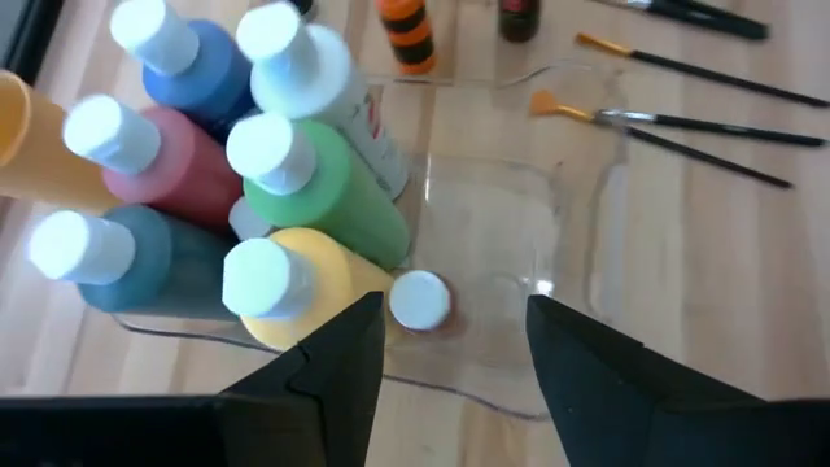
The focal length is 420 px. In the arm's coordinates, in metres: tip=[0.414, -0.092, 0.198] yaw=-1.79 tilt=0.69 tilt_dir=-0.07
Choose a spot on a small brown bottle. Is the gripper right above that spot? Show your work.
Small brown bottle: pixel (418, 301)
Going straight down, the gripper lands at: (469, 354)
Gap right in the picture: about -0.021 m
Gap up in the picture: about 0.018 m
Picture right, in the arm's axes = (cos(yaw), sin(yaw)) = (cos(-1.79), sin(-1.79)) = (-0.217, -0.976)
Picture up, in the arm's axes = (-sin(yaw), cos(yaw)) = (0.976, -0.217)
Move = gap right * picture right + gap up * picture up = -0.021 * (-0.217, -0.976) + 0.018 * (0.976, -0.217) = (0.022, 0.017) m
Goal = tip + move = (0.414, -0.092) + (0.022, 0.017) = (0.436, -0.075) m
Length of the move = sqrt(0.022^2 + 0.017^2) = 0.028 m
Lined up (within 0.02 m)? 0.028 >= 0.02, so no
